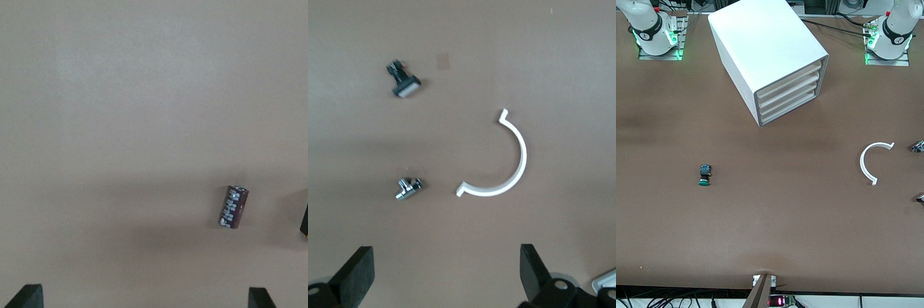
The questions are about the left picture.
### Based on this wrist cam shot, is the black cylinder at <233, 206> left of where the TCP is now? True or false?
false

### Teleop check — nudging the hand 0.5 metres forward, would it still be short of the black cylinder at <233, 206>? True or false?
false

